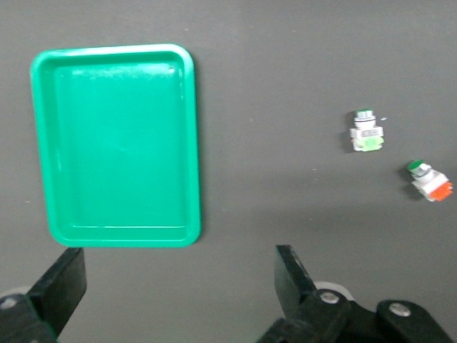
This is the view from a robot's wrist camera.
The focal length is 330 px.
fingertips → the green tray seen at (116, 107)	16.6 inches
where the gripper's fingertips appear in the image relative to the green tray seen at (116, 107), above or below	below
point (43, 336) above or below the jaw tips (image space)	below
